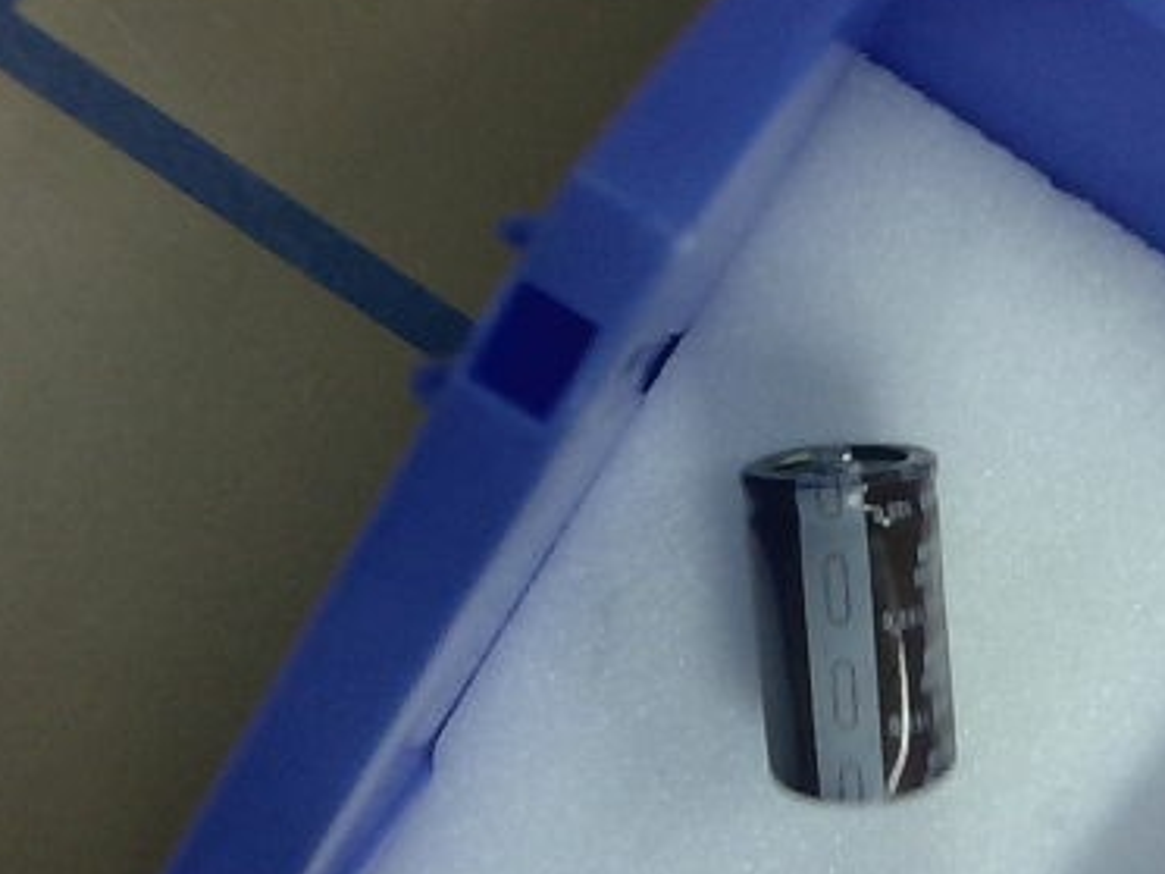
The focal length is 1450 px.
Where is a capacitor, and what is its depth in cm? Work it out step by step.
Location: (847, 518)
Endpoints: (759, 629), (944, 616)
Span in the image = √((944 - 759)² + (629 - 616)²) = 185 px
True span ≈ 3.0 cm
Distance from the camera = focal length · true span / span in the image = 1450 · 3.0 / 185 = 23.5 cm
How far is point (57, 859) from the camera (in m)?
0.266
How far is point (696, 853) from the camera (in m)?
0.264
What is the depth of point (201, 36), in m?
0.248
